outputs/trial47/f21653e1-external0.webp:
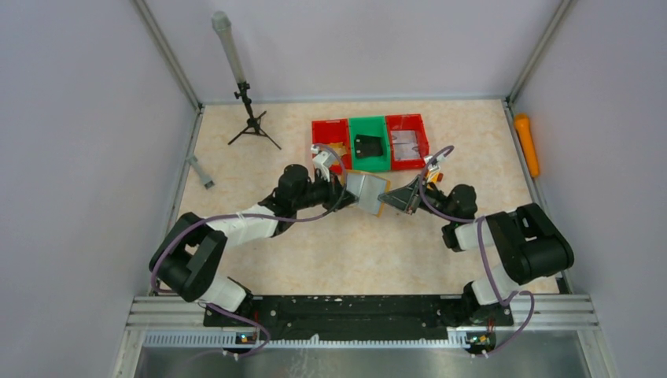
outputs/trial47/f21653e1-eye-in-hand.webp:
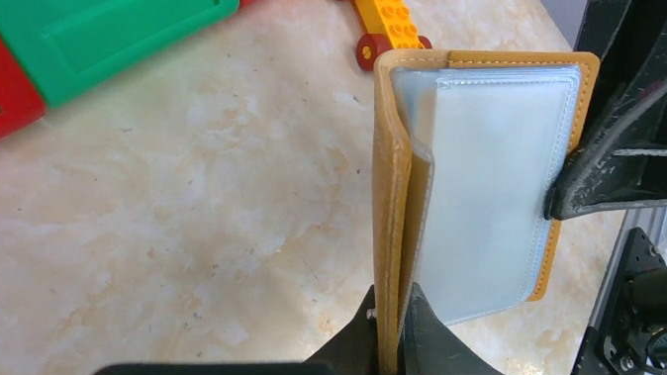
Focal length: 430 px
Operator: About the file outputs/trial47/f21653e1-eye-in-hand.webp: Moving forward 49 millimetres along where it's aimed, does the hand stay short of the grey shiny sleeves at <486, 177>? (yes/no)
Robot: No
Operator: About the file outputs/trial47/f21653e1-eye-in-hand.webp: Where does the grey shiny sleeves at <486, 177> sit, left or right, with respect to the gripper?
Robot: Right
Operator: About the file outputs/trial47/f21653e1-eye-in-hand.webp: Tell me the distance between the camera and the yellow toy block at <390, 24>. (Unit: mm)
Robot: 326 millimetres
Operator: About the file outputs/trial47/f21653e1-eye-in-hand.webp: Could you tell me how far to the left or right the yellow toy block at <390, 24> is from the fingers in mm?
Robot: Left 6 millimetres
